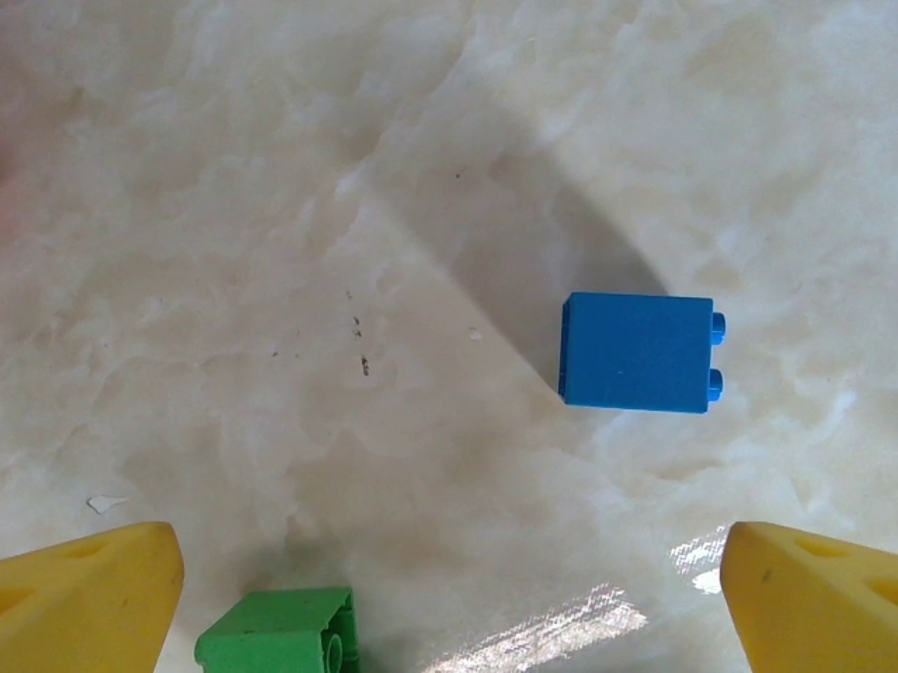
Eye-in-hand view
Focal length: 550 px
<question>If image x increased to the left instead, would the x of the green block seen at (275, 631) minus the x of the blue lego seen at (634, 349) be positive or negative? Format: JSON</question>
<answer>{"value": "positive"}</answer>
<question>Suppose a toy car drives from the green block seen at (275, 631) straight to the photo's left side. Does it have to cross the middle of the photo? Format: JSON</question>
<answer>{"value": "no"}</answer>
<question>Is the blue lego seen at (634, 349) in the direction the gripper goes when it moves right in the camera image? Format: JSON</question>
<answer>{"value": "yes"}</answer>
